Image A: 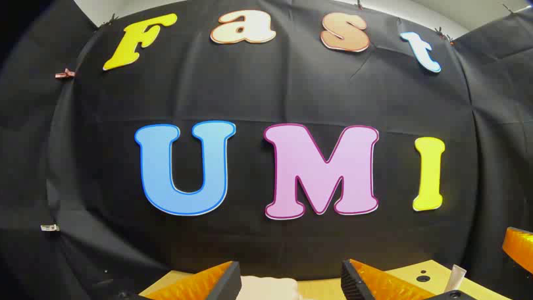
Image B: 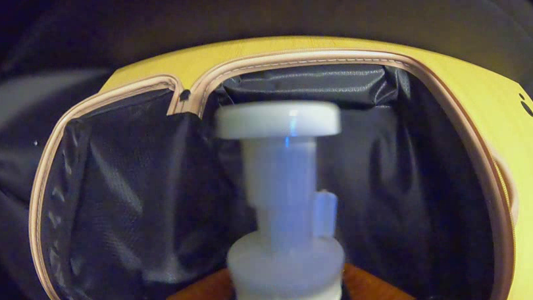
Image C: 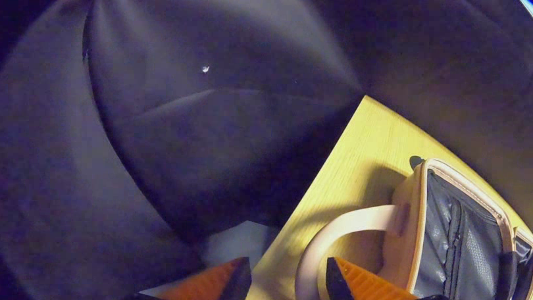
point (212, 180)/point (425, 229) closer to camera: point (425, 229)
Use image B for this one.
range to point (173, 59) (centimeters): 34.2
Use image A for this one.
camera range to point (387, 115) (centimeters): 63.3
